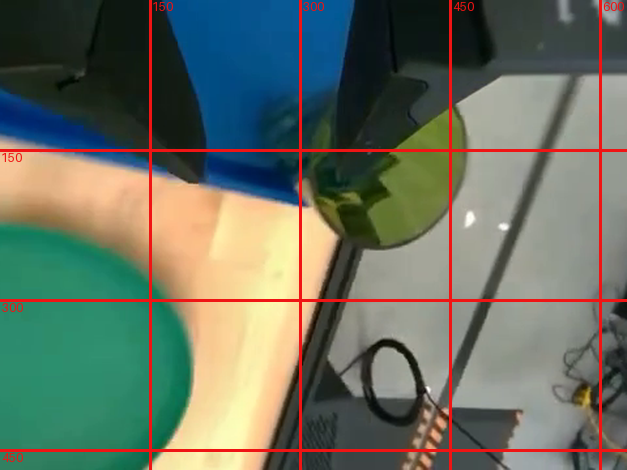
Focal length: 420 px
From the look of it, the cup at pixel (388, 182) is 22 centimeters from the camera.
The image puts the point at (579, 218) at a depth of 173 centimeters.
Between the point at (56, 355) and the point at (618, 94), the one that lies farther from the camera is the point at (618, 94).
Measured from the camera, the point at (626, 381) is 206 centimeters away.
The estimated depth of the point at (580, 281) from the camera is 184 centimeters.
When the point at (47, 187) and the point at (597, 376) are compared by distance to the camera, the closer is the point at (47, 187).
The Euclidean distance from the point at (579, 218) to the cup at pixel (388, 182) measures 184 centimeters.
